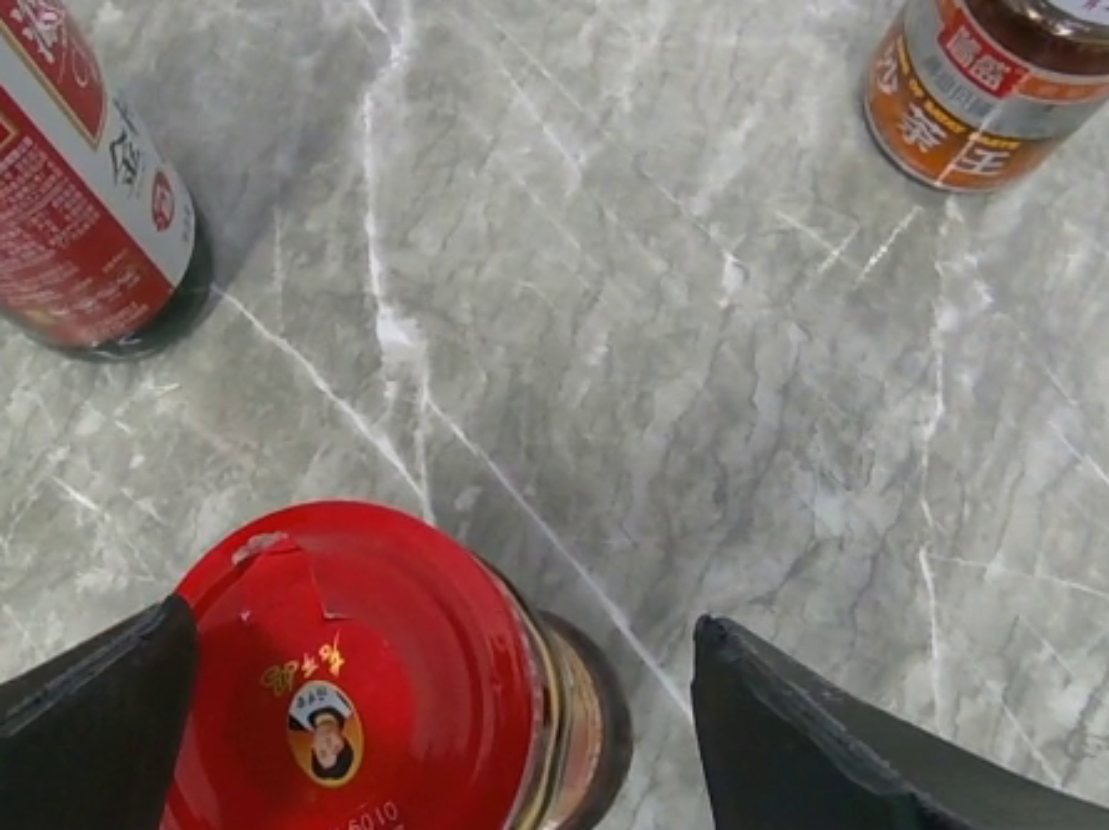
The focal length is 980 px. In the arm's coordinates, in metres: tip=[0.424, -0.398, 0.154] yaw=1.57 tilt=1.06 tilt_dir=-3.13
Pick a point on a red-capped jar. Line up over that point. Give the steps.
Red-capped jar: at (402, 734)
Where the gripper would land: (441, 633)
Gap right in the image ≈ -0.005 m
Gap up in the image ≈ -0.015 m
Image right, in the arm's axes = (cos(yaw), sin(yaw)) = (cos(1.57), sin(1.57)) = (0.001, 1.000)
Image up, in the arm's axes = (-sin(yaw), cos(yaw)) = (-1.000, 0.001)
Move = gap right * image right + gap up * image up = -0.005 * (0.001, 1.000) + (-0.015) * (-1.000, 0.001) = (0.015, -0.005) m
New position = tip + move = (0.424, -0.398) + (0.015, -0.005) = (0.439, -0.403) m
Distance to move = sqrt(0.015^2 + (-0.005)^2) = 0.016 m
Lined up before the move (within 0.02 m)? 0.016 < 0.02, so yes
